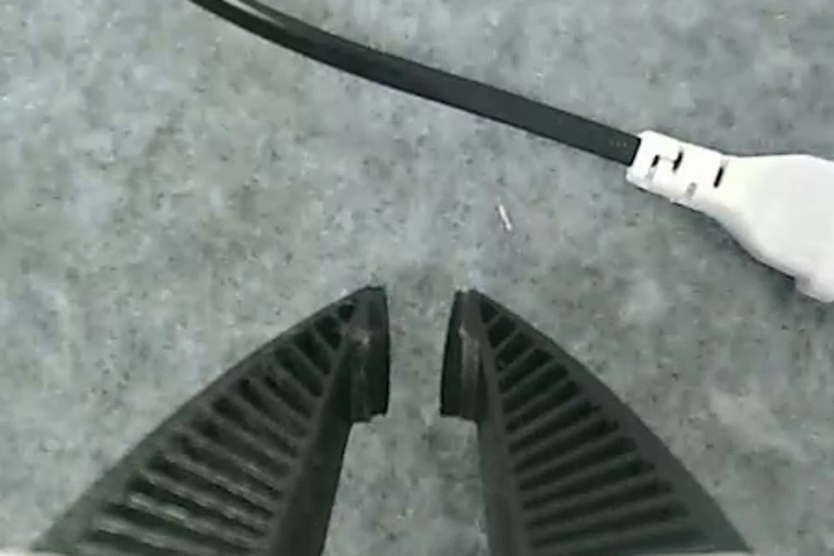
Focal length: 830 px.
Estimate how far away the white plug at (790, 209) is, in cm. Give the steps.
Physical size ≈ 1.9 cm
Edge pixels: (783, 271), (797, 155)
Size in the image = sqrt((797 - 783)^2 + (271 - 155)^2) = 117 px
Depth = focal length * physical size / size in the image = 830 * 1.9 / 117 = 13.5 cm
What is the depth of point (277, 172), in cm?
13.7
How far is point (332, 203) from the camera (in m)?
0.14
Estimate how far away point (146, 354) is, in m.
0.13
